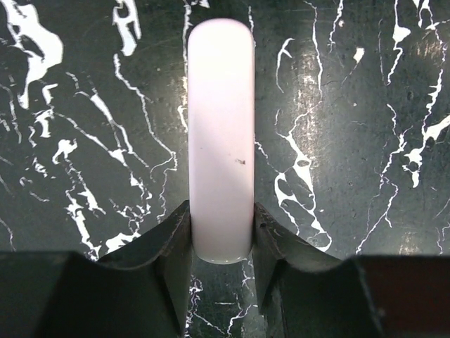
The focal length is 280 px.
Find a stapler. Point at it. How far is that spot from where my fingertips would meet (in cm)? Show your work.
Where the fingertips would meet: at (222, 207), depth ≈ 14.9 cm
Stapler: at (220, 141), depth ≈ 11.4 cm
Ahead = object depth - fingertip depth = 11.4 - 14.9 = -3.5 cm
Right of the fingertips ≈ 0.0 cm
Down from the fingertips ≈ -3.2 cm
Straight-line distance = √(ahead² + right² + down²) = √((-3.5)² + 0.0² + (-3.2)²) = 4.7 cm
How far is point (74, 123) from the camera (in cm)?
16.7
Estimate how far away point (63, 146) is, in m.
0.173
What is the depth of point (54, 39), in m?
0.147
